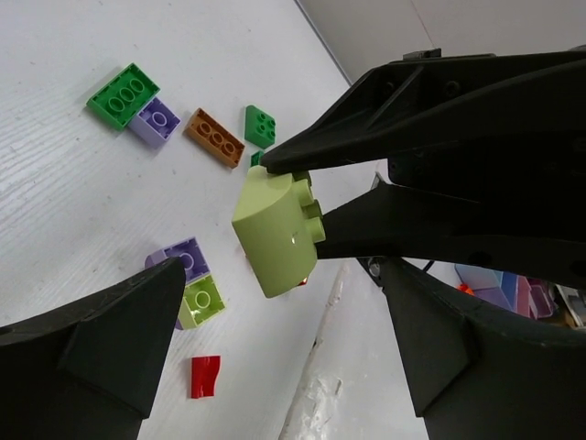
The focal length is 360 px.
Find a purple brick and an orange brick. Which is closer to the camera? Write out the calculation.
Purple brick: pixel (154, 122), depth ≈ 31.1 cm
Orange brick: pixel (212, 137), depth ≈ 37.0 cm
Comparison: 31.1 < 37.0
Answer: purple brick
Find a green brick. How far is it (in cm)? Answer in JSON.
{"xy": [124, 94], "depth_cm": 31.3}
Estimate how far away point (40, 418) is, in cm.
6.9
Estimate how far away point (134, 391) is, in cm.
10.4
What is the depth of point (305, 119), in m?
0.529
